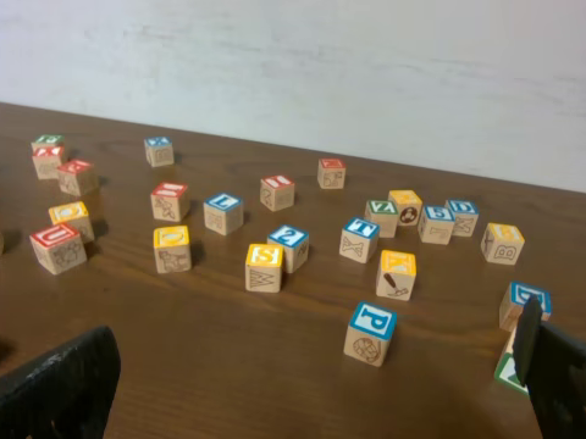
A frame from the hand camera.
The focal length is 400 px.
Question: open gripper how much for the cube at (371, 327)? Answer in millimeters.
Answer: Close to 31 mm.

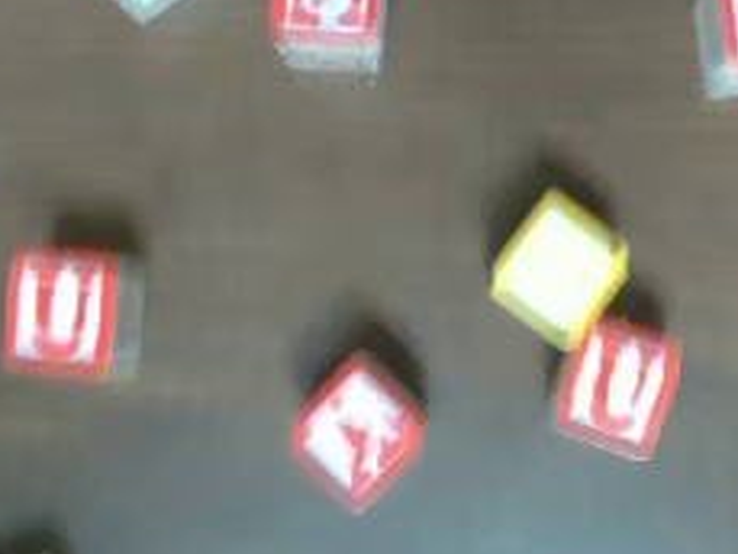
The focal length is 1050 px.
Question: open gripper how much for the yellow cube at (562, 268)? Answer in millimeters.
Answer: Close to 33 mm.

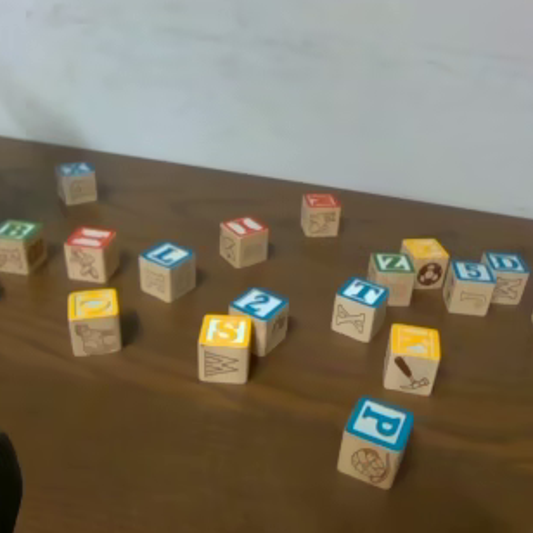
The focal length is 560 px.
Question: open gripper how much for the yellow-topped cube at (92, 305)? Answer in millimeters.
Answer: Close to 29 mm.

